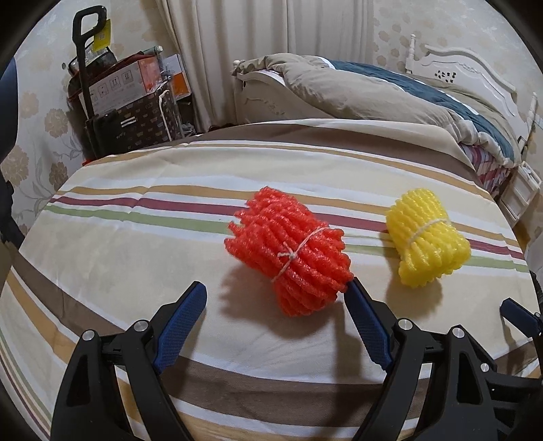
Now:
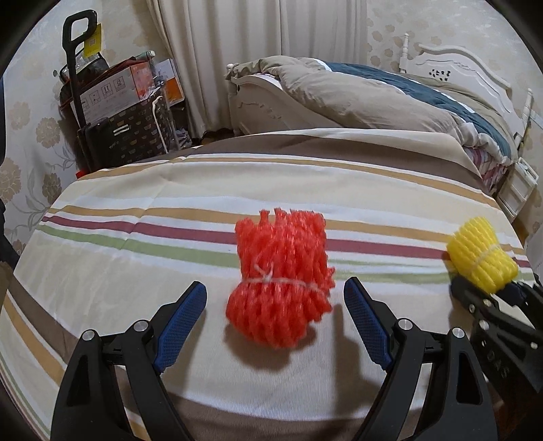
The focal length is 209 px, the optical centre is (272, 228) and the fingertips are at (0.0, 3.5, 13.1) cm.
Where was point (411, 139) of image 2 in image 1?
[400, 130]
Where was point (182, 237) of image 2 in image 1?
[181, 210]
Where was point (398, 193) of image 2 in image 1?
[384, 177]
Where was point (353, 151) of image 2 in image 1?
[343, 139]
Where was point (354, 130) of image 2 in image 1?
[344, 120]
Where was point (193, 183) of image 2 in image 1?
[193, 165]
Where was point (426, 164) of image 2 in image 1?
[415, 153]
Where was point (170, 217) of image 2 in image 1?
[171, 193]
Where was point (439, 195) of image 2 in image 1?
[427, 182]
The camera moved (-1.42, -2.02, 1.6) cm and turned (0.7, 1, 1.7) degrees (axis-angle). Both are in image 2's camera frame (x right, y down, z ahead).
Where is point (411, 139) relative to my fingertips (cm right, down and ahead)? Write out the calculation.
Same point in image 1: (400, 130)
Lens distortion: too large to triangulate
Depth ≈ 21.1 cm
Right of the camera ≈ 18.1 cm
Down from the camera ≈ -11.6 cm
Offset = (right, down, depth) − fingertips = (18.1, -11.6, 21.1) − (0.0, 3.5, 13.1) = (18.1, -15.1, 8.0) cm
Would closing now pinch that exact spot? no
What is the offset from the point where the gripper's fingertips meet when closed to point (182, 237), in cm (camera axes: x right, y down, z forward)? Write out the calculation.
Same point in image 1: (181, 210)
Lens distortion: too large to triangulate
Depth ≈ 16.3 cm
Right of the camera ≈ -7.6 cm
Down from the camera ≈ 0.8 cm
Offset = (right, down, depth) − fingertips = (-7.6, 0.8, 16.3) − (0.0, 3.5, 13.1) = (-7.6, -2.7, 3.2) cm
Would closing now pinch that exact spot? no
